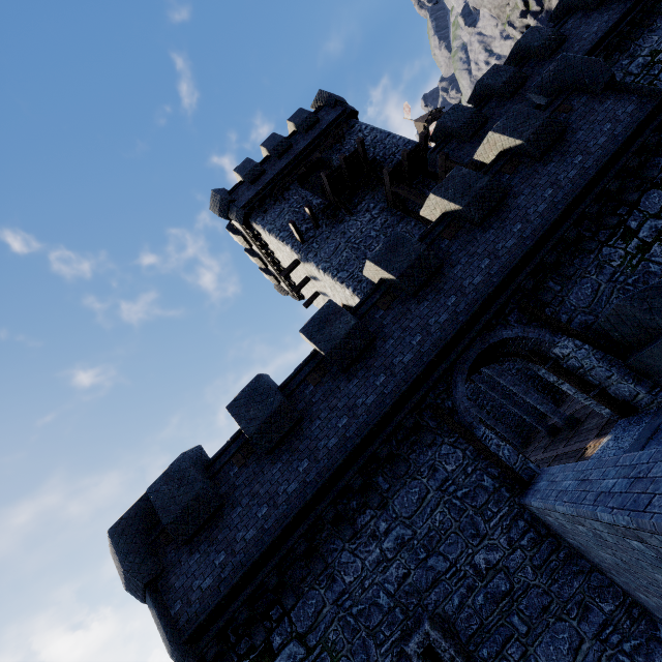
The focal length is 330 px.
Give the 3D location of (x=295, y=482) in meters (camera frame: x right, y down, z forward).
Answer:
(-0.91, 3.88, 8.48)

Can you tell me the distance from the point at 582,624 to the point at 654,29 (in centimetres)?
2402

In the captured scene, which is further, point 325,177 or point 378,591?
point 325,177

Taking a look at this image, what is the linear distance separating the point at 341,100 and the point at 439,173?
11242mm

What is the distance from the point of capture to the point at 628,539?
349 centimetres

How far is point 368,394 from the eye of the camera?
29.1 ft

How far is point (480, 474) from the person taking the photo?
308 inches

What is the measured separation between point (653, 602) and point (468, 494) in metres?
3.19

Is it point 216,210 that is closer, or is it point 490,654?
point 490,654

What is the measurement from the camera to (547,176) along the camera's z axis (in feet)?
33.0

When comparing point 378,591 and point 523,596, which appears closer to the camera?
point 523,596

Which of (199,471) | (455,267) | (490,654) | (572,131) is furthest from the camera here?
(572,131)

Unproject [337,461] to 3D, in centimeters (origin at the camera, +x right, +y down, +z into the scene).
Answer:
(17, 330, 834)

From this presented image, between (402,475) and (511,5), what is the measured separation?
116830 millimetres

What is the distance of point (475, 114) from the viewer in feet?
49.7

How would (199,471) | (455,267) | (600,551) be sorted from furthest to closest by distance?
1. (455,267)
2. (199,471)
3. (600,551)

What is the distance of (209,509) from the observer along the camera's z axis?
8.49 m

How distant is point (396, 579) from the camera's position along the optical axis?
24.5 feet

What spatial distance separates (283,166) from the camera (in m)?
21.1

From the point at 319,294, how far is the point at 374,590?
56.3 feet

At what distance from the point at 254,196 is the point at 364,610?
2064 centimetres

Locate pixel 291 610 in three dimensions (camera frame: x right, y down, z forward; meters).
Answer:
(-0.94, 6.57, 7.78)

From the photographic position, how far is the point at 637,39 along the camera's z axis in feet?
50.5
